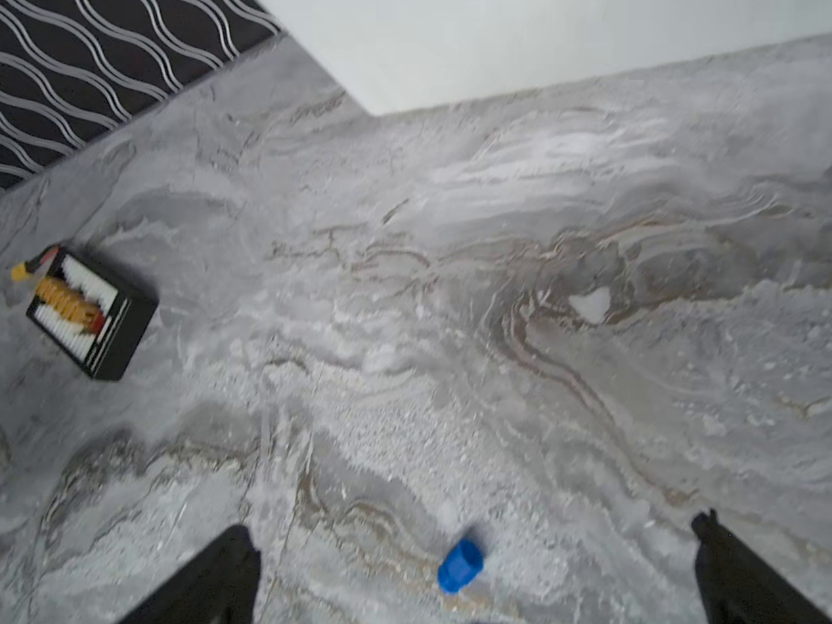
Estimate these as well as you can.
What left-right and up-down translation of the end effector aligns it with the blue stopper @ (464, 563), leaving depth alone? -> 1.0 centimetres left, 10.7 centimetres down
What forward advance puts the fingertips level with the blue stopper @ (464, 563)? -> 7.2 centimetres
